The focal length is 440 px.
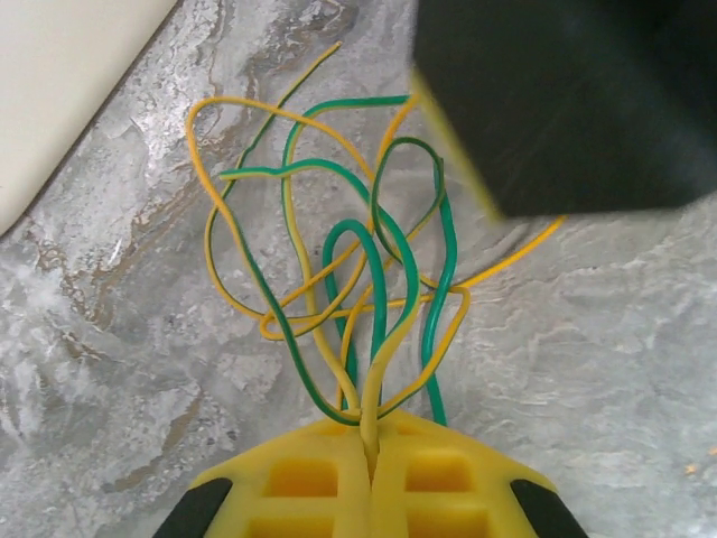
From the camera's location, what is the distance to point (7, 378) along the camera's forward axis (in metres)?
0.148

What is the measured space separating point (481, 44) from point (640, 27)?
0.022 meters

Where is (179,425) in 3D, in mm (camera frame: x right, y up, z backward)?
(-54, -46, -129)

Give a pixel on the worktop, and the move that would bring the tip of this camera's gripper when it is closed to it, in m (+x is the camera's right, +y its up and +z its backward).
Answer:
[583,359], offset (0.054, 0.012, -0.018)

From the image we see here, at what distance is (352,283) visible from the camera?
131 millimetres

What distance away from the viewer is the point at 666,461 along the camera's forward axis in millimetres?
100

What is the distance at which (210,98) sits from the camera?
17.1cm

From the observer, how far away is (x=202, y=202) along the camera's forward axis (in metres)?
0.155

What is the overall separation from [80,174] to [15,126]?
0.090 ft

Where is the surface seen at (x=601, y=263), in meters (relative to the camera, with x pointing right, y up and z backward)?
(0.064, 0.002, -0.118)

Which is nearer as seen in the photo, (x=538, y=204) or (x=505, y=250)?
(x=538, y=204)

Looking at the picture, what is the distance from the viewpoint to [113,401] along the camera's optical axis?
13.6 centimetres

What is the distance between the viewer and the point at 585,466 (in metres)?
0.103

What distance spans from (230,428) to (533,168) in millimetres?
106

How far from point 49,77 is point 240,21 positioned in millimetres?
75

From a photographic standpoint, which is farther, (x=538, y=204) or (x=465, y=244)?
(x=465, y=244)

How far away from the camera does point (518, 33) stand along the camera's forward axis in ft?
0.195

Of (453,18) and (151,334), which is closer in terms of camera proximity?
(453,18)

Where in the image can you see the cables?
(359, 269)
